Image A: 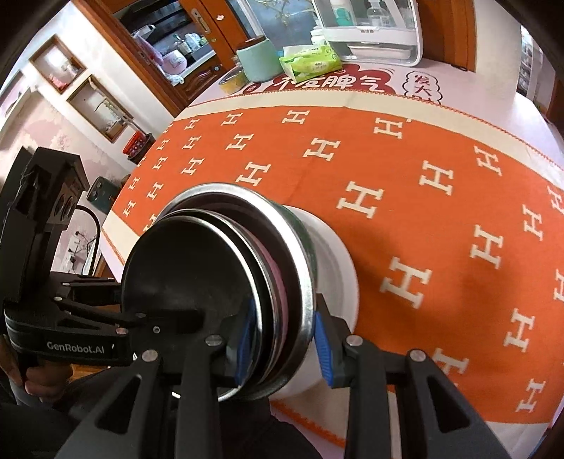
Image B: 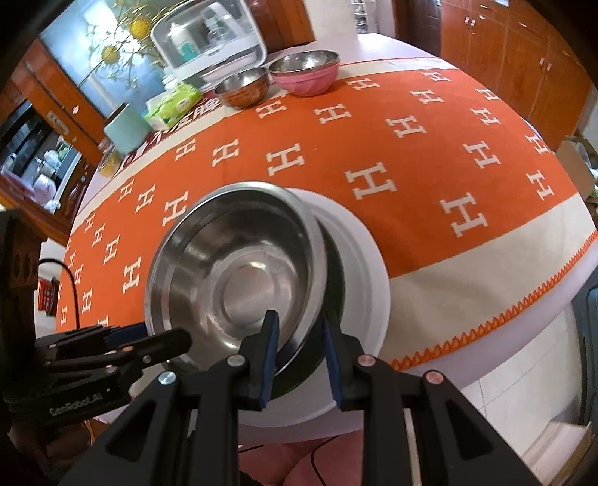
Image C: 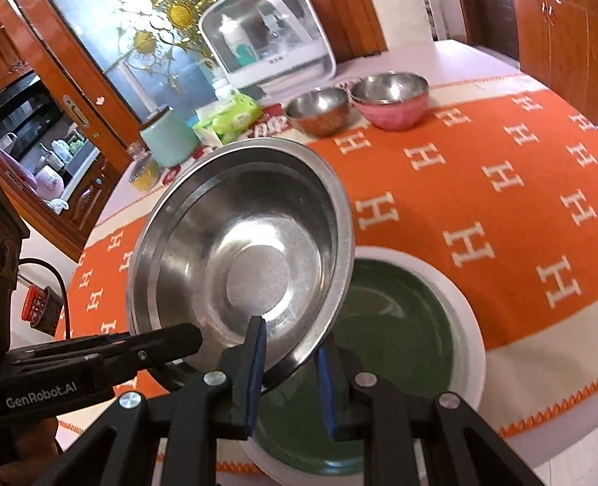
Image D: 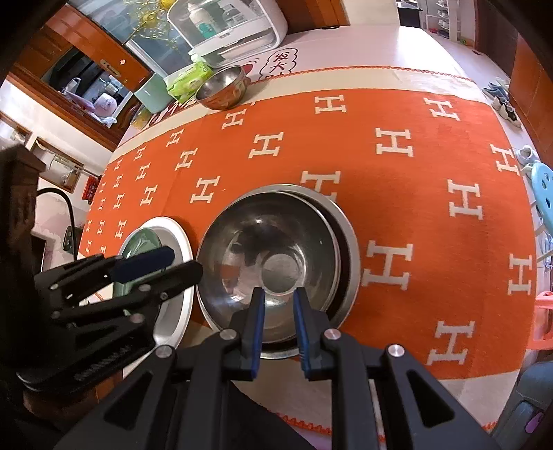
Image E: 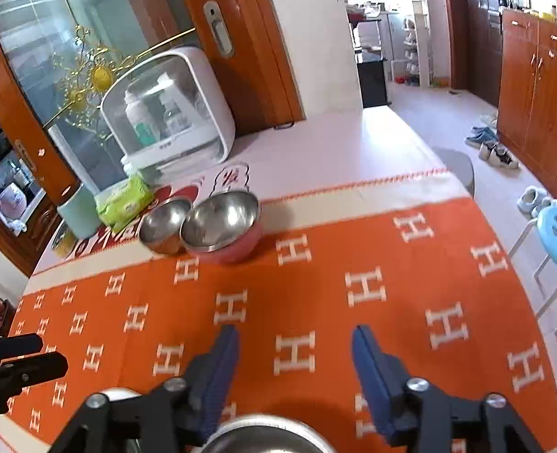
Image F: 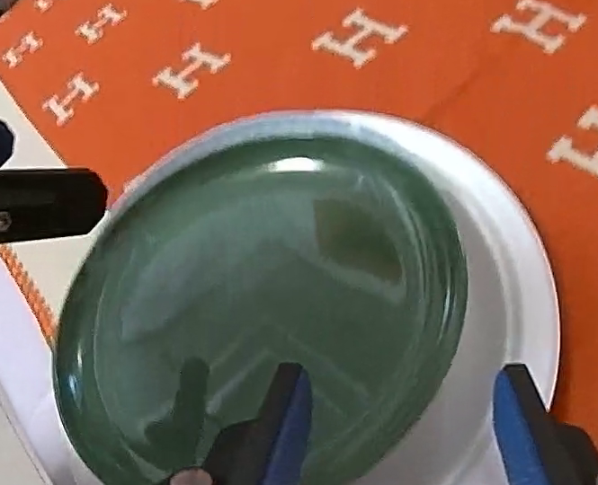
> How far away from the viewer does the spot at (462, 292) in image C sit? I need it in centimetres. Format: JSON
{"estimate_cm": 21.9}
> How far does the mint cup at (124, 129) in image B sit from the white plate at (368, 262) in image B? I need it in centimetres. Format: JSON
{"estimate_cm": 64.6}
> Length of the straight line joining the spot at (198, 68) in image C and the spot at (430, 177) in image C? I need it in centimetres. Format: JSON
{"estimate_cm": 71.6}
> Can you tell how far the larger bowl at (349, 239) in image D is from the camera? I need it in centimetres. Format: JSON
{"estimate_cm": 14.8}
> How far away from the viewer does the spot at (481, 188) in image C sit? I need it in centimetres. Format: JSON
{"estimate_cm": 27.2}
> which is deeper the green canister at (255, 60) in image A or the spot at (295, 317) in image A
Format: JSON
{"estimate": "green canister at (255, 60) in image A"}
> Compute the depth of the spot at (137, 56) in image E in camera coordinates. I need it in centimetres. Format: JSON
{"estimate_cm": 56.4}
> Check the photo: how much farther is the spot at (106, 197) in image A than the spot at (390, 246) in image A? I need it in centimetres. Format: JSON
{"estimate_cm": 94.1}
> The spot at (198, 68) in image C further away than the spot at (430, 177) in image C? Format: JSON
{"estimate": true}
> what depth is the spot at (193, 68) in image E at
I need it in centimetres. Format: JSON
{"estimate_cm": 47.7}
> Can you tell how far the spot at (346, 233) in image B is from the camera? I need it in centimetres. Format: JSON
{"estimate_cm": 19.4}
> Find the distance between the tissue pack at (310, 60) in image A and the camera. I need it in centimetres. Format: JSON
{"estimate_cm": 37.1}
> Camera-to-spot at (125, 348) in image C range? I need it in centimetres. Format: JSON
{"estimate_cm": 10.8}
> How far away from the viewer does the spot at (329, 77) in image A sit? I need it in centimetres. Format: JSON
{"estimate_cm": 39.3}
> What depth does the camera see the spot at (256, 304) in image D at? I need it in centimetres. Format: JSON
{"estimate_cm": 10.1}
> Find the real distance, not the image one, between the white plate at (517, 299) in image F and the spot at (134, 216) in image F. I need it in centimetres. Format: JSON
{"estimate_cm": 17.8}
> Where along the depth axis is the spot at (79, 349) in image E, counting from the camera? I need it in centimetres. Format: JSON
{"estimate_cm": 37.0}
